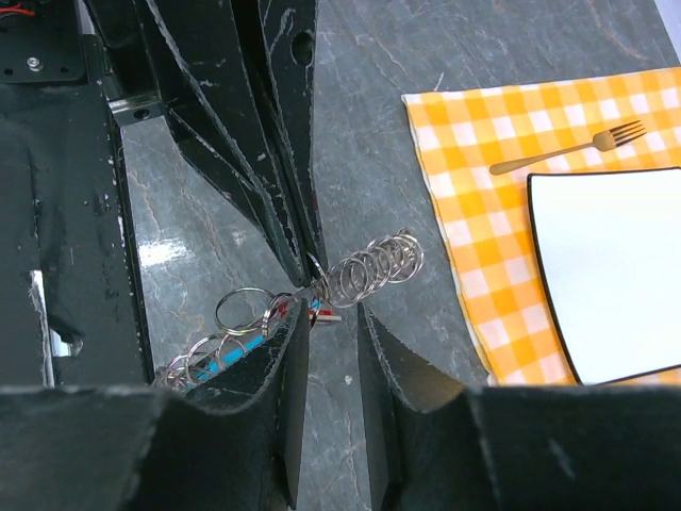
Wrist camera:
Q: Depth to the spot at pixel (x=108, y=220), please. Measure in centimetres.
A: 33.5
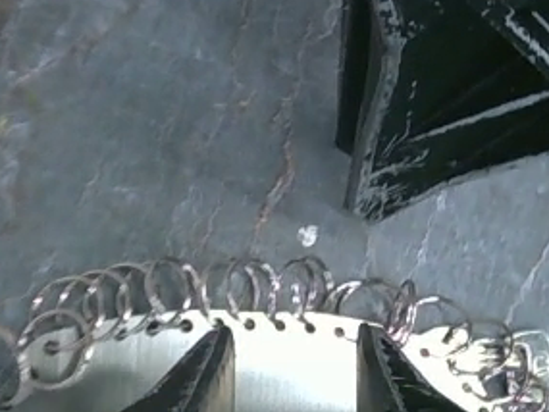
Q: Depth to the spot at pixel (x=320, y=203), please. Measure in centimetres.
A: 25.3
